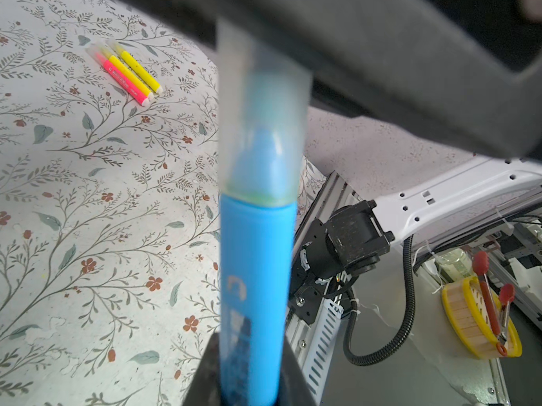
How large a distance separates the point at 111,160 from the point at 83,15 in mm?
335

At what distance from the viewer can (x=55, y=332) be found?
0.779 feet

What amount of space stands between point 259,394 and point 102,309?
0.904ft

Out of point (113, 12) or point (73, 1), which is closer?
point (73, 1)

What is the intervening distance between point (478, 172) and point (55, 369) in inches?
19.46

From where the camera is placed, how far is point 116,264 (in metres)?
0.297

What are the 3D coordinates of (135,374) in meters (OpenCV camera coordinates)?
(-0.137, 0.162, 0.259)

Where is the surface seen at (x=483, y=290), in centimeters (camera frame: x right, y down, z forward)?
(49.8, 19.2, 67.1)

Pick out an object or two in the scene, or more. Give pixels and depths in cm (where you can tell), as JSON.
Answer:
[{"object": "clear pen cap", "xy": [263, 126]}, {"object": "blue pen", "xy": [257, 288]}, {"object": "pink-red pen", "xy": [124, 79], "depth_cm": 43.2}]

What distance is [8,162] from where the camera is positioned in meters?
0.279

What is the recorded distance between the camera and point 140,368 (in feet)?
0.865

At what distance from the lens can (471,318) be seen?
62.5cm

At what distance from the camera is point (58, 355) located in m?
0.231

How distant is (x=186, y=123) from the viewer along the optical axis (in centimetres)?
48.6

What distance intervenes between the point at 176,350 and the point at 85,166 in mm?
246

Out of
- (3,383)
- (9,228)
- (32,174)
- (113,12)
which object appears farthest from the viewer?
(113,12)

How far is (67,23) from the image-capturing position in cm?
43.8

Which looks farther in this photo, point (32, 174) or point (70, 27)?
point (70, 27)
